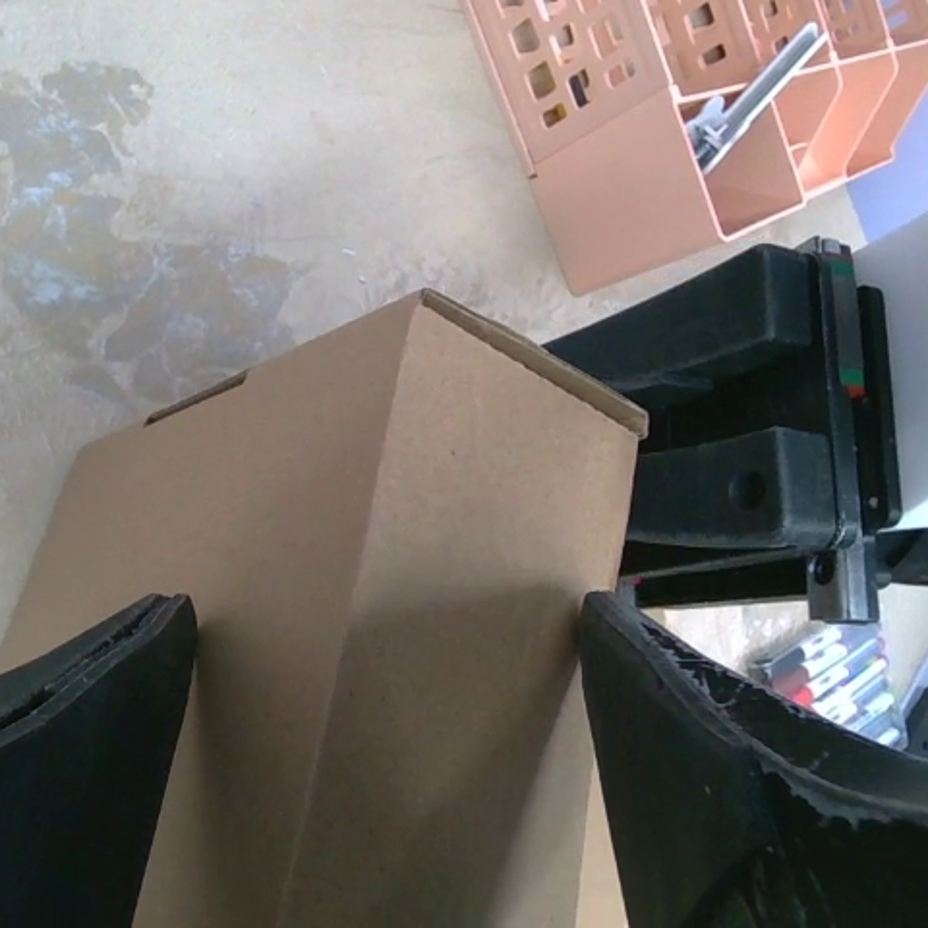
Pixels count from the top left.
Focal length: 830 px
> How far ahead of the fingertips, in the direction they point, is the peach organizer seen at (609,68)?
Still 295 mm.
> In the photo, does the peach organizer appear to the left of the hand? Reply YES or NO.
NO
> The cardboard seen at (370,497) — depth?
I'd say 125 mm.
